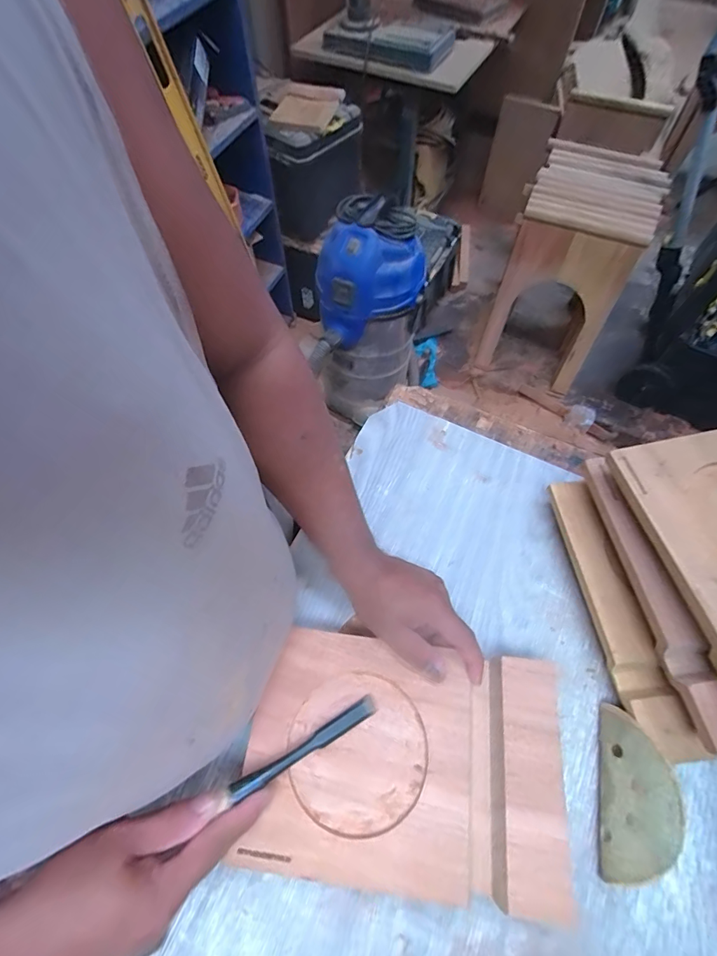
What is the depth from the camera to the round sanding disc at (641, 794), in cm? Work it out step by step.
Edge pixels: (622, 709), (622, 885)
Actual size across the line of sight ≈ 13.8 cm
Size in the image = 885 − 709 = 176 px
Focal length ≈ 420 px
Distance = focal length × actual size / size in the image = 420 × 13.8 / 176 = 32.9 cm
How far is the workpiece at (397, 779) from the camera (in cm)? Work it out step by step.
Edge pixels: (246, 746), (566, 806)
Actual size across the line of sight ≈ 26.9 cm
Size in the image = √((566 − 246)² + (806 − 746)²) = 326 px
Distance = focal length × actual size / size in the image = 420 × 26.9 / 326 = 34.7 cm
